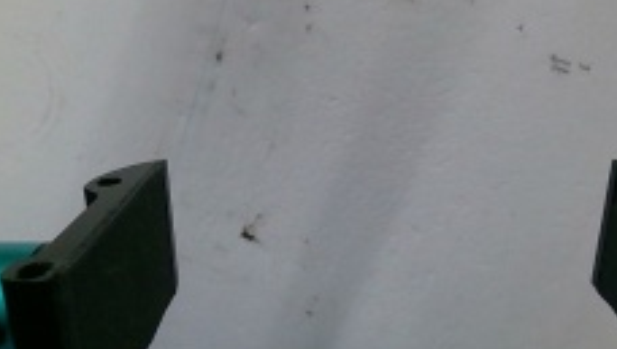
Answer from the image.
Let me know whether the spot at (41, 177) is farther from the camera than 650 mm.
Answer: no
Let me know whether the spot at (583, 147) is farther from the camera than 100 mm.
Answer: yes
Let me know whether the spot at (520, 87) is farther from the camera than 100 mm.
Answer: yes
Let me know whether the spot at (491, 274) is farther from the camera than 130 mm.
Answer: yes
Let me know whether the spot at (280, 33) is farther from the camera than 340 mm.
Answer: no
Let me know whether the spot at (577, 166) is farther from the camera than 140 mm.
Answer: yes
